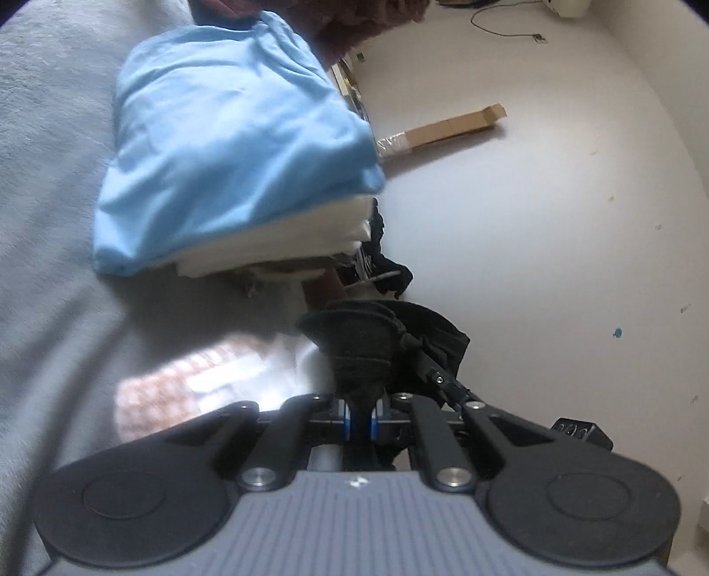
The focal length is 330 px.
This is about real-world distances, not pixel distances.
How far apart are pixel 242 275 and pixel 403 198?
1.17m

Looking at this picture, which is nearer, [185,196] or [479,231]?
[185,196]

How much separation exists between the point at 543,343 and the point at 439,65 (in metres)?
1.52

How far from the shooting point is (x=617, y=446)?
118.2cm

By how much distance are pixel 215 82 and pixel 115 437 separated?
0.26 meters

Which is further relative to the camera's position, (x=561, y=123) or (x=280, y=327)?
(x=561, y=123)

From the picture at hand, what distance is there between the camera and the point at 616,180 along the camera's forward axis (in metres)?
1.22

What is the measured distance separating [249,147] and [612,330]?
5.340 feet

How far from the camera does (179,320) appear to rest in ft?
0.79

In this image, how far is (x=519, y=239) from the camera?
4.263 feet

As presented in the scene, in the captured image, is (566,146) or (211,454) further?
(566,146)

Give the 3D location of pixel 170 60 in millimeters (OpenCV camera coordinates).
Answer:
(-172, -224, 196)

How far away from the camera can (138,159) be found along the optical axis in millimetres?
178

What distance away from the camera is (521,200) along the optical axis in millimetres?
1302

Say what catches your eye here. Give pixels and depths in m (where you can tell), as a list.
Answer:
- black garment (364, 346)
- white floor (554, 222): 1.271 m
- grey bed (49, 222)
- cardboard box (457, 126): 1.323 m

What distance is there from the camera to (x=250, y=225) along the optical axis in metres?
0.19

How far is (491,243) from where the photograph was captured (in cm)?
132.0

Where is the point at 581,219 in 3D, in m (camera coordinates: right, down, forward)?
(1.029, -0.411, 1.249)
